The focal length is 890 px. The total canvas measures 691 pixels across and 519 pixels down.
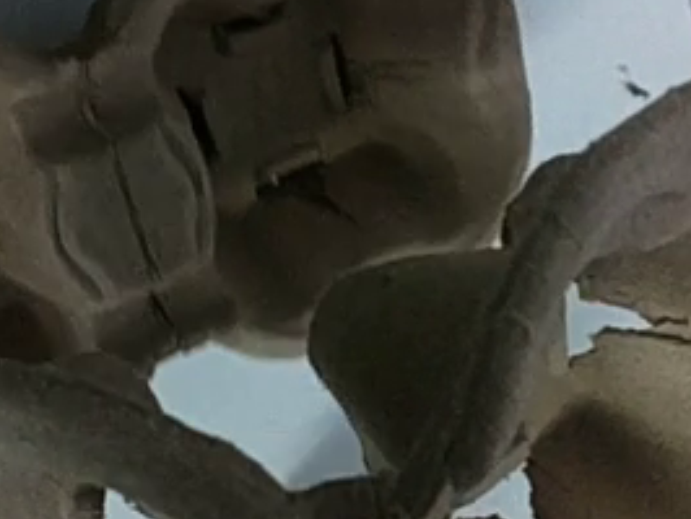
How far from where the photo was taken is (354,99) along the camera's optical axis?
9.41 inches

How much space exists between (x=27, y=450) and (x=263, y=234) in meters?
0.157

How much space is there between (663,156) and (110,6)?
12.1cm

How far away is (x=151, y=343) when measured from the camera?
18.7cm

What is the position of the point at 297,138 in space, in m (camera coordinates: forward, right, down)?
(0.237, -0.013, -0.033)

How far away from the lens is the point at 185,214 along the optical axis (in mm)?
180

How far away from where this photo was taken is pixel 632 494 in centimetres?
15.6

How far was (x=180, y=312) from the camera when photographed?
7.41 inches

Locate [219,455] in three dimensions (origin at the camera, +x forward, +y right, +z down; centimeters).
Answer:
(7.0, -1.0, 1.6)

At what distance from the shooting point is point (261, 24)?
0.220 meters

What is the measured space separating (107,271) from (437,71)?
98mm

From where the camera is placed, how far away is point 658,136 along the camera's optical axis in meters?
0.087

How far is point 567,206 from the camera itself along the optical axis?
79 mm

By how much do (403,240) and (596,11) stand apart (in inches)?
6.34

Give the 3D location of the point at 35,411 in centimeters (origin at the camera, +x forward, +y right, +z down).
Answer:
(6.8, -2.5, 1.2)

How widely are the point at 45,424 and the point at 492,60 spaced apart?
0.169 m

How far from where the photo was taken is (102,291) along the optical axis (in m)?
0.176
